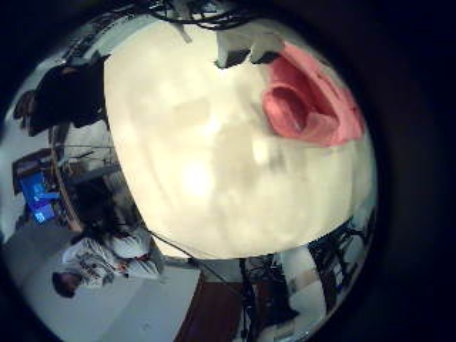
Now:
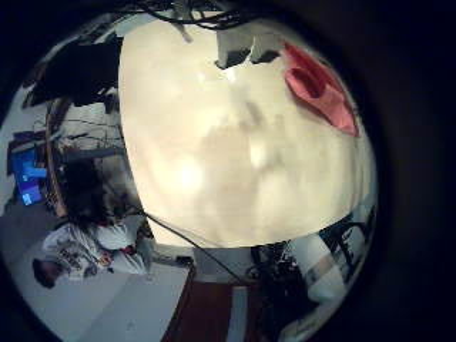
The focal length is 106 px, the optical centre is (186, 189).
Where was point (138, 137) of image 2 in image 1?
[136, 181]
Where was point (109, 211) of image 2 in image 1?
[121, 221]
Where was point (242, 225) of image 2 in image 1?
[224, 243]
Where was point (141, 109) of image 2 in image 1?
[133, 158]
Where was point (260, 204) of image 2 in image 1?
[235, 229]
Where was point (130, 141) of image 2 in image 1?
[130, 183]
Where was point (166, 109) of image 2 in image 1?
[152, 159]
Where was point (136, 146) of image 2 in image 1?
[135, 187]
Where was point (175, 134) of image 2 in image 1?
[163, 181]
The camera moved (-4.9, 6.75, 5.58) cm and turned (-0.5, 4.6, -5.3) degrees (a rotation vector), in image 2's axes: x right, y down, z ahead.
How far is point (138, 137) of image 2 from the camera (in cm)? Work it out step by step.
Same point in image 1: (136, 181)
Lens distortion: too large to triangulate
Depth ≈ 18.8 cm
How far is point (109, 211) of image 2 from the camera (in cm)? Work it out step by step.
Same point in image 1: (121, 221)
Lens distortion: too large to triangulate
Depth ≈ 158.0 cm
